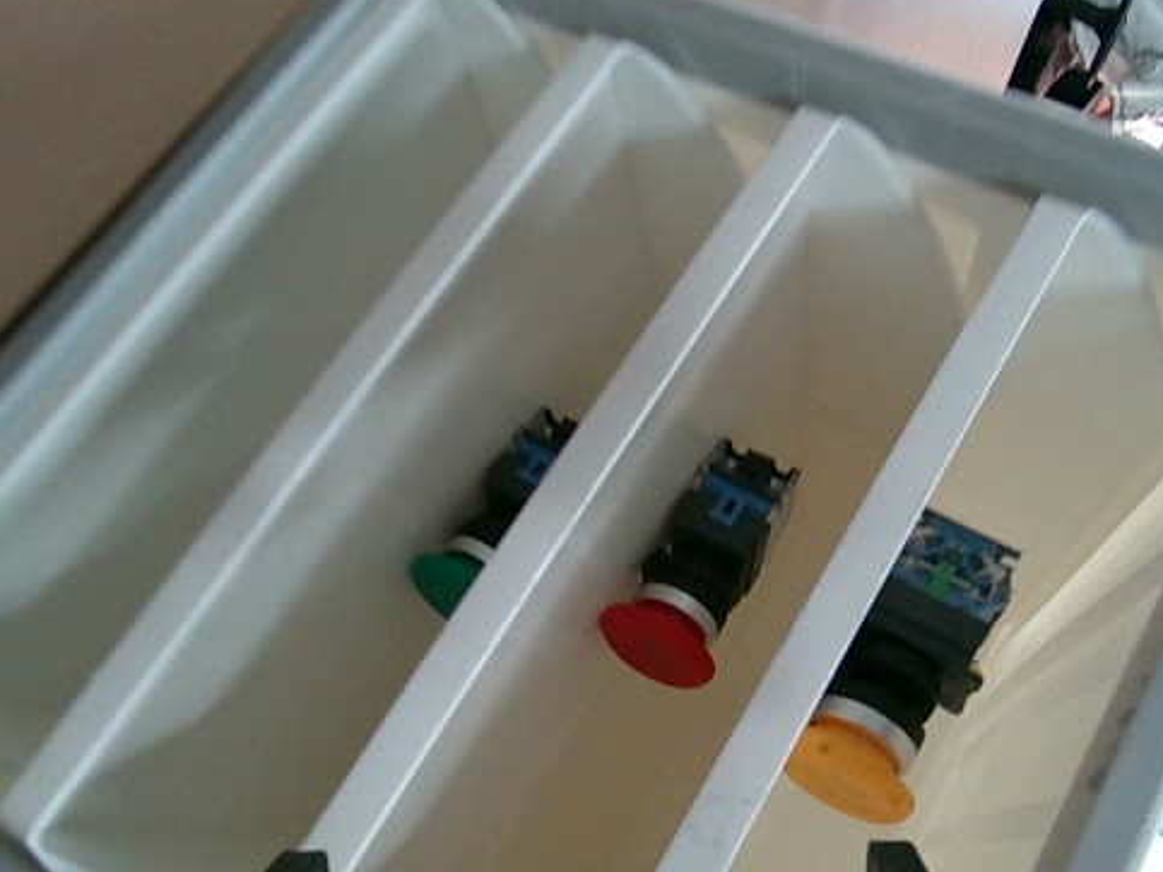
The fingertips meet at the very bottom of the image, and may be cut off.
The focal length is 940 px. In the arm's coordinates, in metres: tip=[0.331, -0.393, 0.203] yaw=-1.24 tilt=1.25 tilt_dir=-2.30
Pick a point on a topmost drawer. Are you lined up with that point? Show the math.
Topmost drawer: at (1089, 482)
Spot straight below the gripper: left of the image
Gap right in the image: about 0.206 m
Gap up in the image: about -0.107 m
Image right, in the arm's axes = (cos(yaw), sin(yaw)) = (cos(-1.24), sin(-1.24)) = (0.325, -0.946)
Image up, in the arm's axes = (-sin(yaw), cos(yaw)) = (0.946, 0.325)
Move = gap right * image right + gap up * image up = 0.206 * (0.325, -0.946) + (-0.107) * (0.946, 0.325) = (-0.034, -0.230) m
New position = tip + move = (0.331, -0.393) + (-0.034, -0.230) = (0.297, -0.623) m
Distance to move = sqrt((-0.034)^2 + (-0.230)^2) = 0.232 m
Lined up (within 0.02 m)? 0.232 >= 0.02, so no
